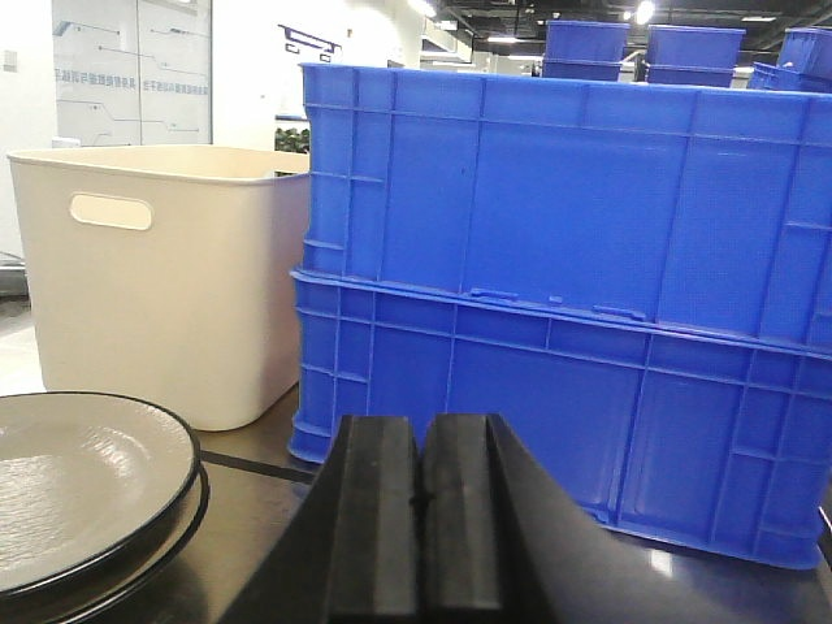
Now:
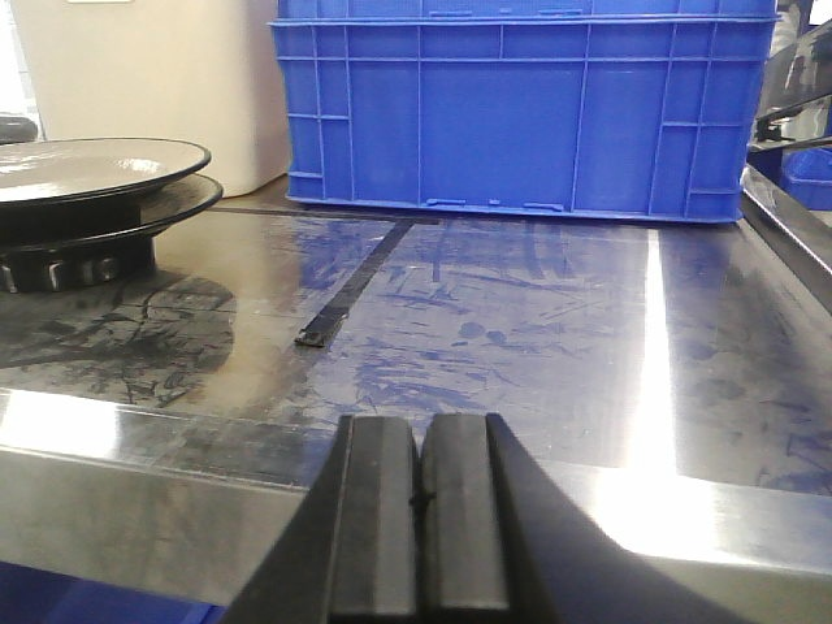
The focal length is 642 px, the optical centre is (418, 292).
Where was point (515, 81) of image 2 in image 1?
[561, 375]
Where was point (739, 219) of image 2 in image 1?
[816, 565]
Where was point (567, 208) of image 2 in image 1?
[612, 518]
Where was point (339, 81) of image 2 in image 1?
[362, 343]
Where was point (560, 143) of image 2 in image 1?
[609, 448]
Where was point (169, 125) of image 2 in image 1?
[170, 355]
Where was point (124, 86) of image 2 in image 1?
[126, 309]
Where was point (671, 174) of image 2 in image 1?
[739, 505]
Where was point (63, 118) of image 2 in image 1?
[56, 329]
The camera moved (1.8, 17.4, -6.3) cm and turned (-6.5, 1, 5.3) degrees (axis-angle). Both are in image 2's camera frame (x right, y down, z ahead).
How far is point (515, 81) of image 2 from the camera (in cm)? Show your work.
In image 1: (561, 375)
Lens distortion: small
Corrected for the turn = (561, 375) rotated by (6.5, -1, -5.3) degrees = (552, 289)
Shift in y = 289 - 81 = 208 px
Pixels from centre = 289 - 292 = -3 px
Depth = (focal length * move down - pixels from centre * move ahead) / shift = (642 * 17.4 - (-3) * (-6.3)) / 208 = (11170.8 - 18.9) / 208 = 11151.9 / 208 = 53.6 cm
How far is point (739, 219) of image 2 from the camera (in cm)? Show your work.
In image 1: (816, 565)
Lens distortion: small
Corrected for the turn = (816, 565) rotated by (6.5, -1, -5.3) degrees = (805, 445)
Shift in y = 445 - 219 = 226 px
Pixels from centre = 445 - 292 = 153 px
Depth = (focal length * move down - pixels from centre * move ahead) / shift = (642 * 17.4 - 153 * (-6.3)) / 226 = (11170.8 - (-963.9)) / 226 = 12134.7 / 226 = 53.7 cm
